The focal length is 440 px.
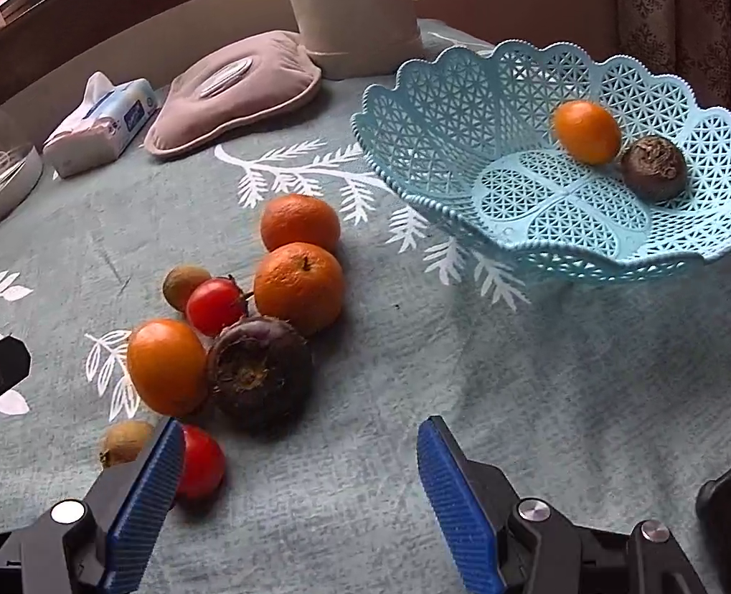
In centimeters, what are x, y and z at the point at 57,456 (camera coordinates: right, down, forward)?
(-15.0, 7.9, 16.8)

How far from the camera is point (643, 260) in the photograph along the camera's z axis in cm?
11.7

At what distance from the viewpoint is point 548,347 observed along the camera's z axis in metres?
0.167

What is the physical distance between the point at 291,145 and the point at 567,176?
0.640 ft

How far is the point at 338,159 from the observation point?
0.289 m

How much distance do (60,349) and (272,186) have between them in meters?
0.172

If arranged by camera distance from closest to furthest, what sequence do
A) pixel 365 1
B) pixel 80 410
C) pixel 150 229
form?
pixel 80 410, pixel 150 229, pixel 365 1

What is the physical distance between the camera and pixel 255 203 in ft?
0.886

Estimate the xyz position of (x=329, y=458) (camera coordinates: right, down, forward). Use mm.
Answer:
(-12, 59, 152)

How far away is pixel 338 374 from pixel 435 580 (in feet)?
0.298

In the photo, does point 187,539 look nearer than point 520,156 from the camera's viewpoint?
Yes

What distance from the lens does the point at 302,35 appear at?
39.8 cm

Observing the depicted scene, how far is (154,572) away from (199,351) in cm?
9.2

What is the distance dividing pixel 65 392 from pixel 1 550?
0.549 ft

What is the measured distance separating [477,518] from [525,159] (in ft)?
0.758

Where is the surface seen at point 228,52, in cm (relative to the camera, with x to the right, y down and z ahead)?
(-13.5, -26.1, 39.9)

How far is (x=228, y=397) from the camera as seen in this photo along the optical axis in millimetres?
159

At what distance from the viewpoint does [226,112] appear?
33.4 centimetres

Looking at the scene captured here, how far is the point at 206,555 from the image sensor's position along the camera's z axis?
0.128 m

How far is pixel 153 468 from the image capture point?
0.291 feet

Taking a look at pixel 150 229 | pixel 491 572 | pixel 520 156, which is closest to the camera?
pixel 491 572

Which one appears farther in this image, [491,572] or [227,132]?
[227,132]

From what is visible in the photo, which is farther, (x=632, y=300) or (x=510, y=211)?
(x=510, y=211)
